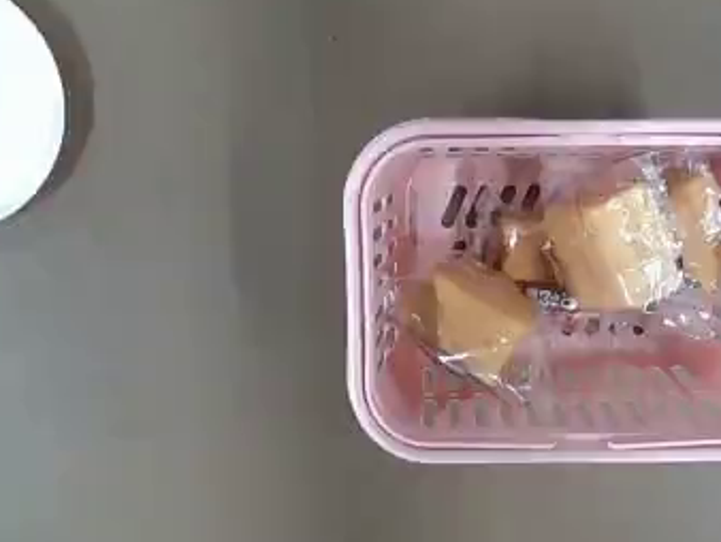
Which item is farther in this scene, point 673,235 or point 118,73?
point 118,73

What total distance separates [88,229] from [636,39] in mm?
430

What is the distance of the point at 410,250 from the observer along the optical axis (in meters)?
0.623

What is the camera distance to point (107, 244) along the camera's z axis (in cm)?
64.5

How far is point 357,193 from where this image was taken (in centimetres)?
46.8

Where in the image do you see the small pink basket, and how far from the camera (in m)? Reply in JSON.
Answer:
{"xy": [585, 293], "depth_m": 0.535}

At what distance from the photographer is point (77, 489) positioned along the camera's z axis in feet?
2.219

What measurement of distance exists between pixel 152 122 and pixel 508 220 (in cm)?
27.3

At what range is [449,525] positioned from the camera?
0.650m

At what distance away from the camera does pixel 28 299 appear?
2.155 feet

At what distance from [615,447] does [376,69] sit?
314 mm

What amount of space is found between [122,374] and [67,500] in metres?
0.116

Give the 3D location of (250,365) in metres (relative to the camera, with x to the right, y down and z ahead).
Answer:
(-0.084, 0.074, 0.648)

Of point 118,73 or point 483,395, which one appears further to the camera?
point 118,73

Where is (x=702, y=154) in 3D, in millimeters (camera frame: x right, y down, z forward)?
(217, -74, 507)

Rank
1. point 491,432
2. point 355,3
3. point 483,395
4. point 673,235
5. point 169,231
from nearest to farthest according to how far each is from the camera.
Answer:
1. point 673,235
2. point 491,432
3. point 483,395
4. point 355,3
5. point 169,231

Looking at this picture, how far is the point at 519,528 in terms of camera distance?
0.645m

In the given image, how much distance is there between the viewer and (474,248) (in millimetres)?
619
